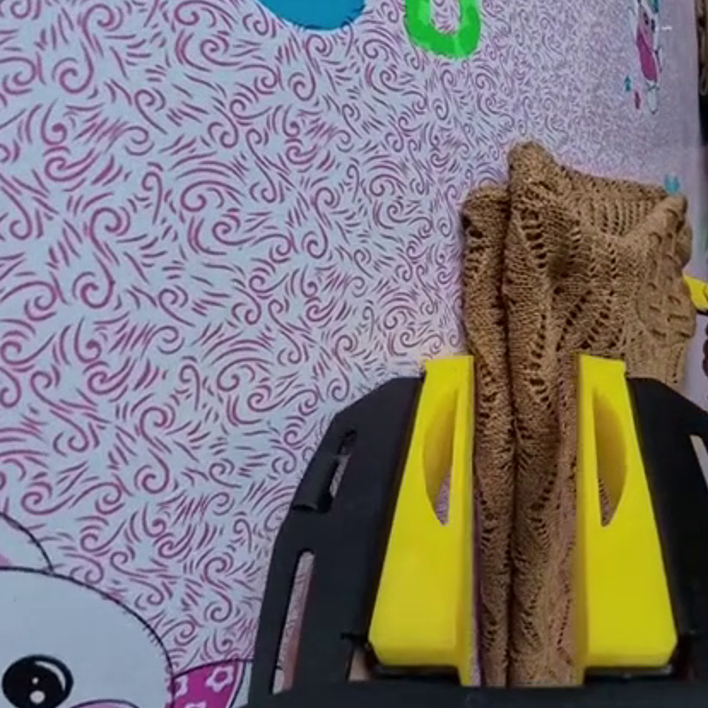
Find the distance between the surface at [122, 354] and the surface at [531, 269]. (Unit: m) Digits only.
Answer: 0.117
Tell me if the surface at [548, 472] is beyond 0.09 m from the camera. (yes/no)
Answer: yes
Give me the range from the camera to the surface at [531, 269]. (Unit: m) Digits only.
Answer: 0.146
What is the range offset of the surface at [413, 356] behind the surface at [195, 676], in m? Digits only.
Answer: 0.048
